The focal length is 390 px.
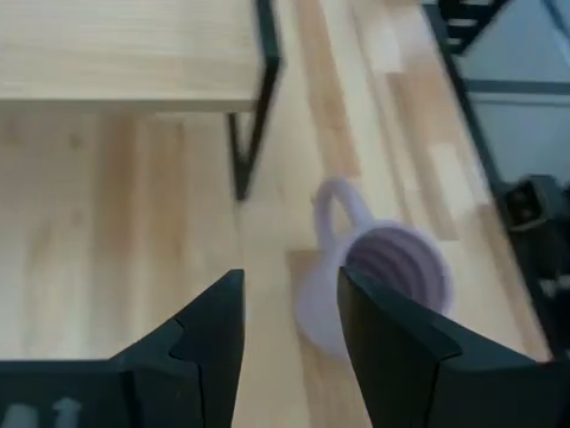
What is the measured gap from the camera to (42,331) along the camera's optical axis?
280 mm

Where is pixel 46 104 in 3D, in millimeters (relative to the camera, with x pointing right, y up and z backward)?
(-131, 61, -201)

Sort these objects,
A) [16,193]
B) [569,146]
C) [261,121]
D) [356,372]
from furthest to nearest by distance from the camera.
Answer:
[569,146] → [16,193] → [261,121] → [356,372]

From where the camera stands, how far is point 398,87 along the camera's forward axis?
46.8 centimetres

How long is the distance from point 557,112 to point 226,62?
2068 mm

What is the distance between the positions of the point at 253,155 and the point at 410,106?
256 mm

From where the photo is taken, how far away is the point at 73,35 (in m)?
0.219

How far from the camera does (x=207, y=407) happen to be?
6.0cm

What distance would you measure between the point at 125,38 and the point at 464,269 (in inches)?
13.74

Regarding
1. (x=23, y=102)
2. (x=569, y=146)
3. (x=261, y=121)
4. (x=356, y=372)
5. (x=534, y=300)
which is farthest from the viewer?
(x=569, y=146)

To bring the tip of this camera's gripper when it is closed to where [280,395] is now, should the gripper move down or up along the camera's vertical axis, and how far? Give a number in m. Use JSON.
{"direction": "down", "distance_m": 0.121}

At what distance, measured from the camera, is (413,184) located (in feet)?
1.343

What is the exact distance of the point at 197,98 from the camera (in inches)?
8.68

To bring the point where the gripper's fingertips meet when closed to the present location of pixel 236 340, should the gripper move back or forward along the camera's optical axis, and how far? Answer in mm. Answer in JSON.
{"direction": "back", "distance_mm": 25}

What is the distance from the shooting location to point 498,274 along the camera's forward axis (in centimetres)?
38.8

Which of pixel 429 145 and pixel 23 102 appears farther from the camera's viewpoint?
pixel 429 145

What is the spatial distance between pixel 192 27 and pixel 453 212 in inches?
12.02

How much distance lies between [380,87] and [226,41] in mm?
267

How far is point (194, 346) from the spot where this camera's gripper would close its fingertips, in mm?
51

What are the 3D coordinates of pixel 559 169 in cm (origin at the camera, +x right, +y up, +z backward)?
(114.0, 18.6, -168.8)

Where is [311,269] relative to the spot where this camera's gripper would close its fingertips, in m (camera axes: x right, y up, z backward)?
(0.022, -0.029, -0.237)

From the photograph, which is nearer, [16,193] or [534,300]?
[16,193]

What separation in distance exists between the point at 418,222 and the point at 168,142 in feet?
0.851

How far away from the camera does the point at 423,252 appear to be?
0.270 meters

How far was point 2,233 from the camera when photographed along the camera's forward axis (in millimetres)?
302

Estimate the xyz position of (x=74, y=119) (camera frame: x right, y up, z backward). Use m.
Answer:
(-0.206, 0.092, -0.359)

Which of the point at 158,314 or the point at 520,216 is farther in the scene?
the point at 520,216
